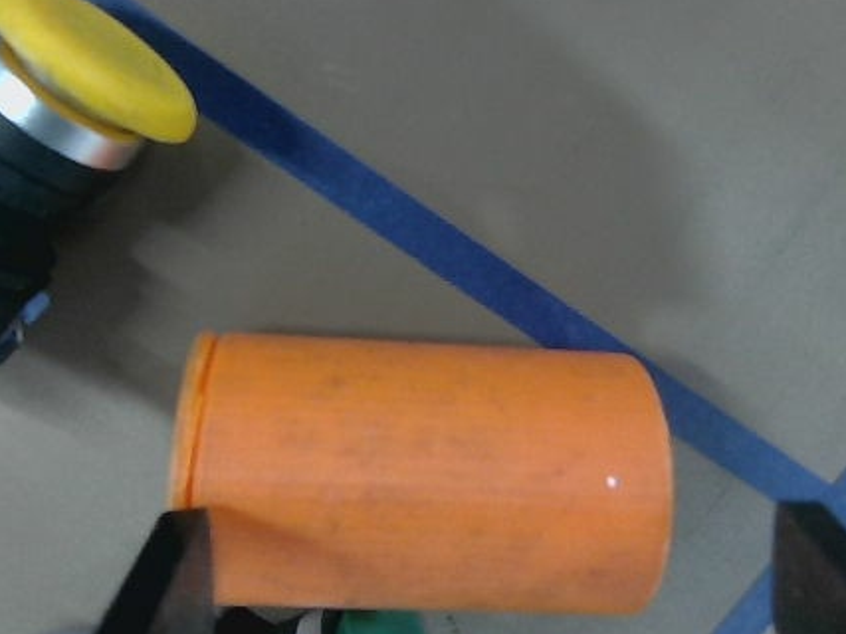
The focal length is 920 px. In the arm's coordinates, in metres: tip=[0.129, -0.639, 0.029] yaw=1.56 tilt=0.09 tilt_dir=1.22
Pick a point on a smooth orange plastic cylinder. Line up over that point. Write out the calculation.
Smooth orange plastic cylinder: at (419, 472)
Going straight down, the gripper lands at: (484, 527)
Error right in the picture ≈ -0.012 m
Error up in the picture ≈ 0.015 m
Picture right, in the arm's axes = (cos(yaw), sin(yaw)) = (cos(1.56), sin(1.56)) = (0.011, 1.000)
Picture up, in the arm's axes = (-sin(yaw), cos(yaw)) = (-1.000, 0.011)
Move = error right × picture right + error up × picture up = -0.012 × (0.011, 1.000) + 0.015 × (-1.000, 0.011) = (-0.015, -0.012) m
Target = tip + move = (0.129, -0.639) + (-0.015, -0.012) = (0.114, -0.651) m
Length of the move = √((-0.015)² + (-0.012)²) = 0.019 m
Lined up already (within 0.02 m)? 0.019 < 0.02, so yes
